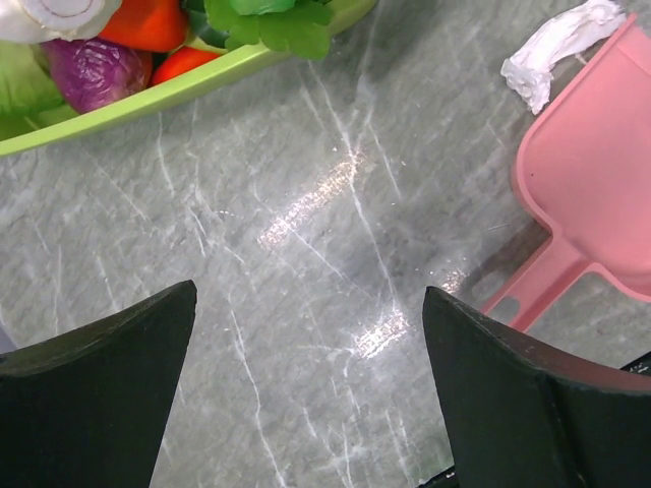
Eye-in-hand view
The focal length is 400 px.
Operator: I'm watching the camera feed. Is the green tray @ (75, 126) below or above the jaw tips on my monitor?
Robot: above
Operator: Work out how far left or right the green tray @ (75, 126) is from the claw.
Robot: left by 5.8 in
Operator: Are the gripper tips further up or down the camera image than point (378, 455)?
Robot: up
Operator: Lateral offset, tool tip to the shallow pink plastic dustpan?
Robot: right by 6.8 in
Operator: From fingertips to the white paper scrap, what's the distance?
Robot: 9.5 in
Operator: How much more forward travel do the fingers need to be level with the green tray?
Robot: 4.9 in
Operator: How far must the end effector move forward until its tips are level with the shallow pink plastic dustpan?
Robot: 4.8 in
